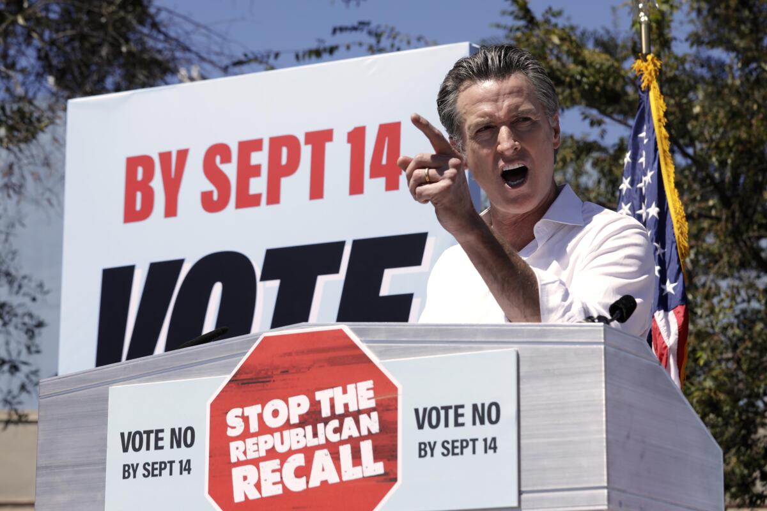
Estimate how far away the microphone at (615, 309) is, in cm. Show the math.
Edges: (586, 322), (631, 295)
Actual span across the line of sight ~ 6.7 cm
Span in pixels = sqrt((631 - 586)**2 + (322 - 295)**2) = 52 px
Focal length ~ 4090 px
Depth = focal length * actual span / span in pixels = 4090 * 6.7 / 52 = 527.0 cm
